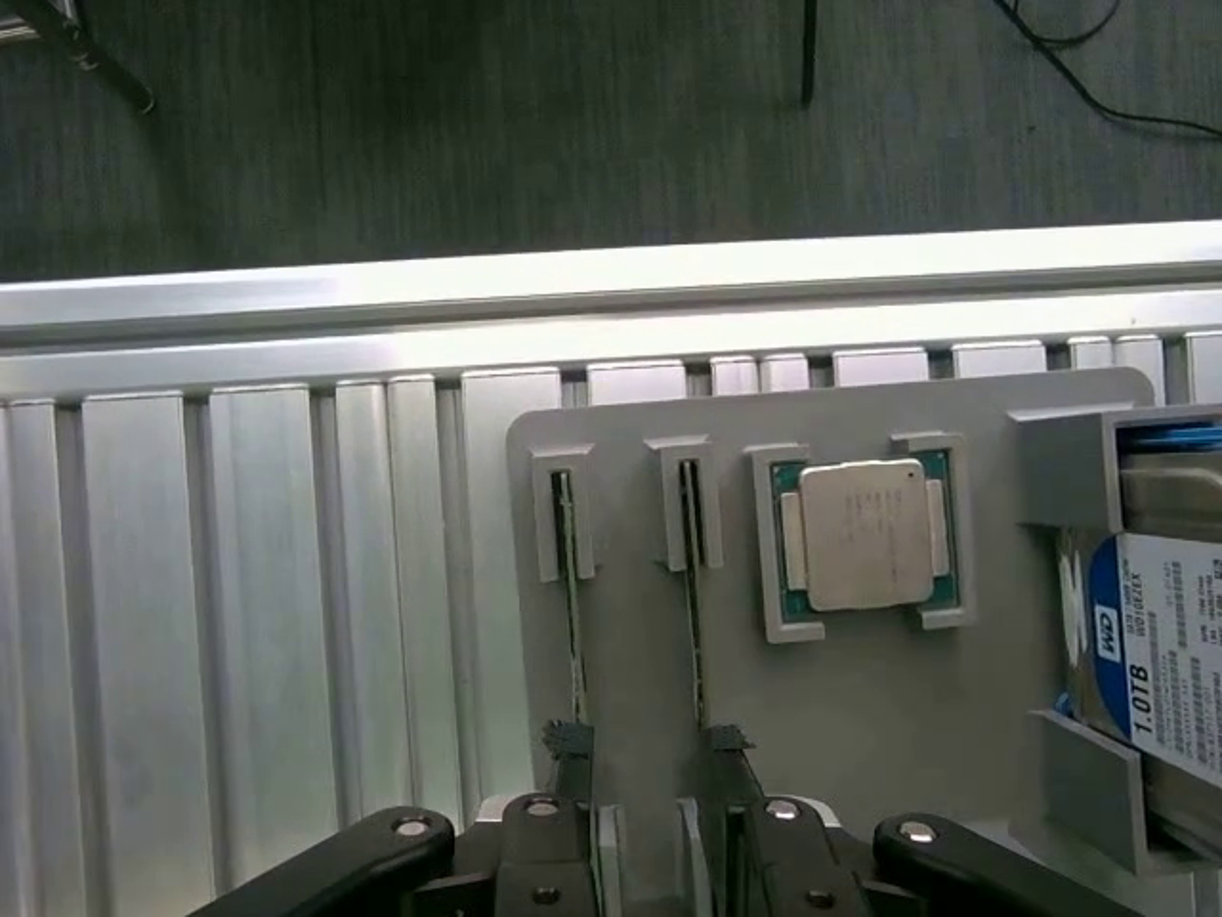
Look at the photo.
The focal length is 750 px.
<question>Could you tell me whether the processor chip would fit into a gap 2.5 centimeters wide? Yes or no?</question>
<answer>No.</answer>
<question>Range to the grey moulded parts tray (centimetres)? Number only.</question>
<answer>23.4</answer>
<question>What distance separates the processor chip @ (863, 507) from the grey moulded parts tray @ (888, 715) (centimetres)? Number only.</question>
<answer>6.9</answer>
